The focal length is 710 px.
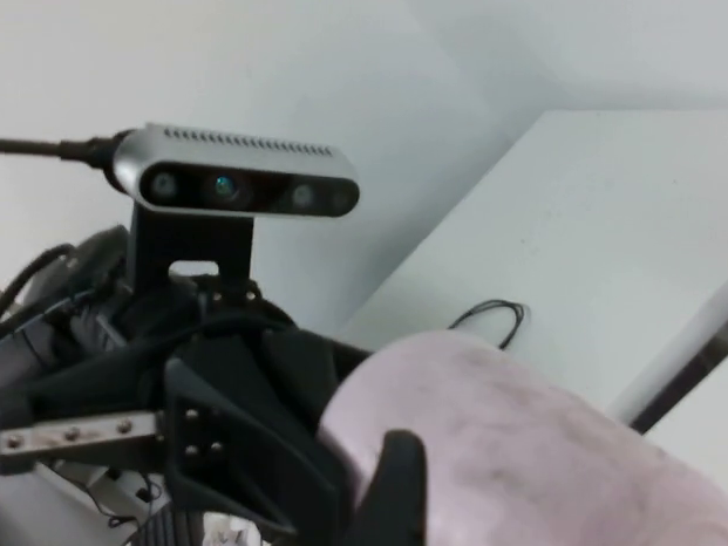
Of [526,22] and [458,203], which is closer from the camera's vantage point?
[526,22]

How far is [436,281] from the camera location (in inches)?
42.23

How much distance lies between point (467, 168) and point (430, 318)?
1.045 ft

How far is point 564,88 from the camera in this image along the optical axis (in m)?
1.089

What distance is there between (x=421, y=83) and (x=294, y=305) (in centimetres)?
40.5

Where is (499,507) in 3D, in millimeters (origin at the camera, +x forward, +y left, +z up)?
(140, -27, -46)

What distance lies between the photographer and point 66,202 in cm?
103.4

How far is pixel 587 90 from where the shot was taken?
1053 mm

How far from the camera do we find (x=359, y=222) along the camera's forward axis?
1.168 meters

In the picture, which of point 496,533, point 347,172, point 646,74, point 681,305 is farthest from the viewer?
point 646,74

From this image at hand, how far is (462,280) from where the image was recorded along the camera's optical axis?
40.00 inches

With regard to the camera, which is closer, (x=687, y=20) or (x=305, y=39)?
(x=687, y=20)

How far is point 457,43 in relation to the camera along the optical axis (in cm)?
114.9

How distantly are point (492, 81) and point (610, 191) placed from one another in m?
0.367

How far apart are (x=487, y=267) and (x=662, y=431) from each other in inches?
16.88

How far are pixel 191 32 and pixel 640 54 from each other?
58.8 cm

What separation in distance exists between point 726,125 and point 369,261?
0.572m

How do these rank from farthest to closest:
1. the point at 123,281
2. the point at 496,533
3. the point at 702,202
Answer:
1. the point at 702,202
2. the point at 123,281
3. the point at 496,533

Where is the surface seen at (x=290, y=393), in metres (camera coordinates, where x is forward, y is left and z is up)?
(0.201, 0.021, -0.034)

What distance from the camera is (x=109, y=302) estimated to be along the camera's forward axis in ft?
0.937

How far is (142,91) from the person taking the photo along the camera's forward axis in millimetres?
988

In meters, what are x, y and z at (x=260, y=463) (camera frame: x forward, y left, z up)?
(0.191, 0.028, -0.051)
